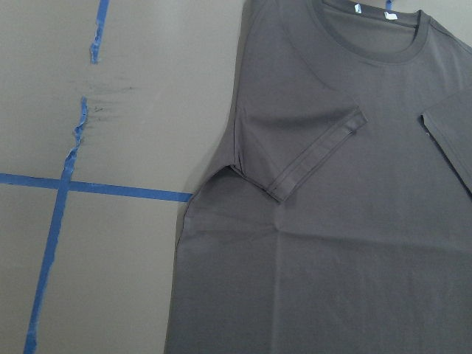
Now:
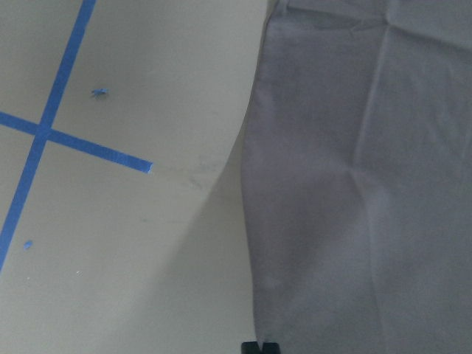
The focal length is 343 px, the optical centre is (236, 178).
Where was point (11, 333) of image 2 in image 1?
out of view
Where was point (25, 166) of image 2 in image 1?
out of view
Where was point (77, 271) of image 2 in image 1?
out of view
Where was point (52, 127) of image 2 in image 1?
out of view
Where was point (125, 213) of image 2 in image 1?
out of view
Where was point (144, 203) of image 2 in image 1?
out of view
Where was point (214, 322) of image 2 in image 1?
out of view
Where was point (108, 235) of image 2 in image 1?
out of view
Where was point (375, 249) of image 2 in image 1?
out of view
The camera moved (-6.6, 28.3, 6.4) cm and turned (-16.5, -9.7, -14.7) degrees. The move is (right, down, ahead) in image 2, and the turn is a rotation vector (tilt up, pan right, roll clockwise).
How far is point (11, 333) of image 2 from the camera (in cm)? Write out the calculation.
Same point in image 1: out of view, so can't triangulate
Estimated depth ≈ 28.9 cm
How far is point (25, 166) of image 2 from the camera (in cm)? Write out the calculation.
Same point in image 1: out of view, so can't triangulate
Estimated depth ≈ 28.6 cm
